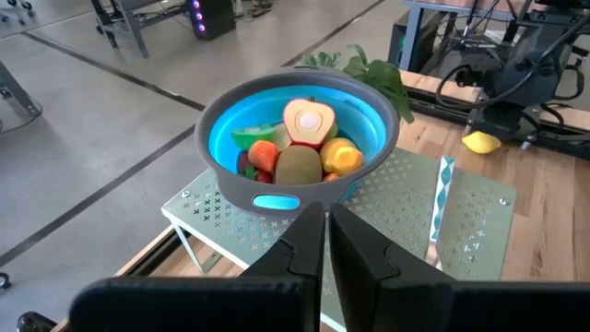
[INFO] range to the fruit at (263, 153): 30 centimetres.
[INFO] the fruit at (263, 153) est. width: 3 centimetres.
